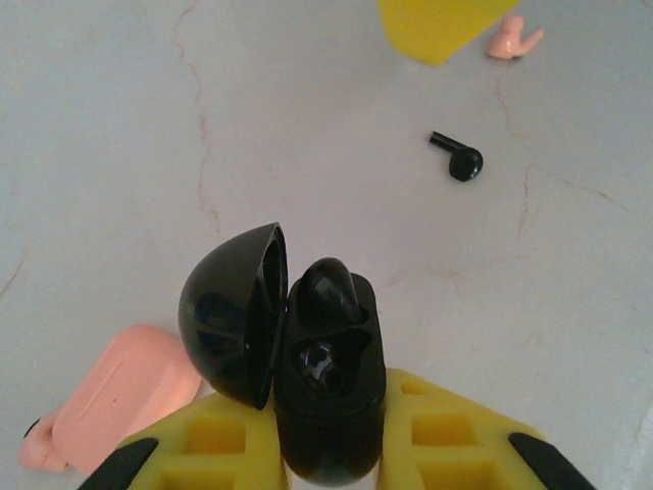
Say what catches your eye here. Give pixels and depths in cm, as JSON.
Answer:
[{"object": "black open case", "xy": [327, 357], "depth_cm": 7.7}]

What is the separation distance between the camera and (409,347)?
17.1 cm

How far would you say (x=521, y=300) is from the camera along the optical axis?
0.567 feet

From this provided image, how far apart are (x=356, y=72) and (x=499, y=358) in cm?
17.1

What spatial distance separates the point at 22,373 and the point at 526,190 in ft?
0.84

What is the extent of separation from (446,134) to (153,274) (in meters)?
0.17

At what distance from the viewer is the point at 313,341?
0.08 m

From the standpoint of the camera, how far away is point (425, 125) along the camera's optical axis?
0.21 metres

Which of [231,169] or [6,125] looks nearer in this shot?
[231,169]

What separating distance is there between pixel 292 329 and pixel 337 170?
5.54 inches

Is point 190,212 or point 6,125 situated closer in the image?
point 190,212

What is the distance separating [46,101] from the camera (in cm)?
25.8

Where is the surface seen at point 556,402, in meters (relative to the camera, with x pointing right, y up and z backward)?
(0.090, -0.062, -0.156)

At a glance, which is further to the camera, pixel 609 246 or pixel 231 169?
pixel 231 169

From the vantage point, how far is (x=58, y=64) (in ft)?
0.89

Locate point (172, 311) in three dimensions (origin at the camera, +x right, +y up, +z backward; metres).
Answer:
(-0.074, -0.032, -0.192)

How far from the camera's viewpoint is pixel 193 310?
68mm

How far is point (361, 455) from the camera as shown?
0.223ft
